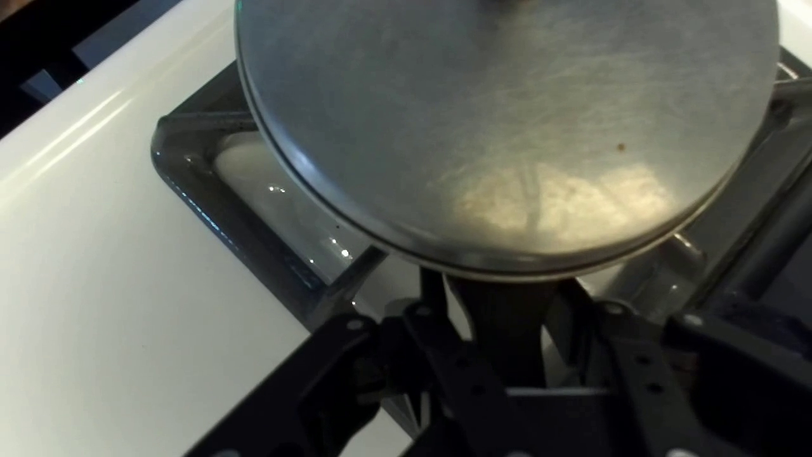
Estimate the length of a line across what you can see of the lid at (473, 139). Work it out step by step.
Real span ≈ 12.3 cm
Edge pixels: (269, 139), (749, 139)
Apparent span = 749 - 269 = 480 px
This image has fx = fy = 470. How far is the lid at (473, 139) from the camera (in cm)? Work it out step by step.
Distance from the camera = focal length · real span / apparent span = 470 · 12.3 / 480 = 12.0 cm
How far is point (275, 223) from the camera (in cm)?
21.5
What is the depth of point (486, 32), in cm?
11.6
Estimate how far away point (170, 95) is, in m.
0.225
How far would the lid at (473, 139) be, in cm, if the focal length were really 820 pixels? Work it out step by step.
Distance from the camera = focal length · real span / apparent span = 820 · 12.3 / 480 = 21.0 cm
